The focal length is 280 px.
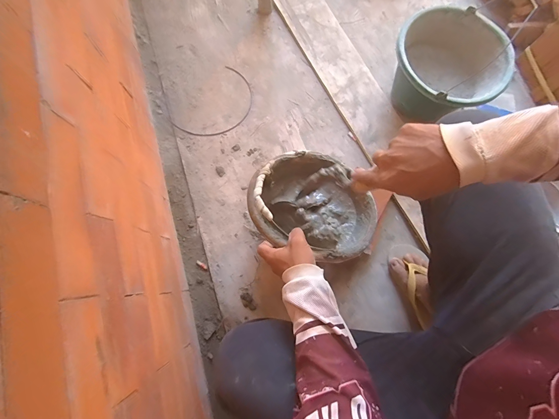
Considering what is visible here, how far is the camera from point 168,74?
0.843m

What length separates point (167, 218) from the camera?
709mm

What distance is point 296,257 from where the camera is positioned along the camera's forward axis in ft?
1.450

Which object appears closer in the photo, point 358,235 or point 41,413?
point 41,413

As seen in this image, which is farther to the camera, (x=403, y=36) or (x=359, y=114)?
(x=359, y=114)

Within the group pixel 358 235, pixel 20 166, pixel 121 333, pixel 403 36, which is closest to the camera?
pixel 20 166

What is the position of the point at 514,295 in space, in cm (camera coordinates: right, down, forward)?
(34.9, 12.7, 42.2)

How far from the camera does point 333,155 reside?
0.798 metres

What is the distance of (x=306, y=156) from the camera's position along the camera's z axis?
2.010 feet

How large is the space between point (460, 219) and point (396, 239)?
278 millimetres

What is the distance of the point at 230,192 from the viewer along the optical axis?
0.763 metres

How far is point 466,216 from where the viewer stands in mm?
464

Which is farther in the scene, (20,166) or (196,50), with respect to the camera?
(196,50)

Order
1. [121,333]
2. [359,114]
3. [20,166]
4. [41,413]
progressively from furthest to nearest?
[359,114], [121,333], [20,166], [41,413]

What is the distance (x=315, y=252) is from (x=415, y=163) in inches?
10.24

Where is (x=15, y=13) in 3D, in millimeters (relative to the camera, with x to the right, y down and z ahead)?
(-309, -230, 333)

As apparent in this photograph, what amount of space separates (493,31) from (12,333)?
1.021 meters

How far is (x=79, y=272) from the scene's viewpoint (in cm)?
32.0

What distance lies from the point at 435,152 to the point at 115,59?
2.252 ft

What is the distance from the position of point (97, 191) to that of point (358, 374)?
43.6 cm

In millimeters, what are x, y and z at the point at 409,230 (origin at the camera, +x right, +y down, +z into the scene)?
(339, 55, 743)

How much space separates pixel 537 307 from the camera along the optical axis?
1.342 ft

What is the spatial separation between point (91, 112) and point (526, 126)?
575mm
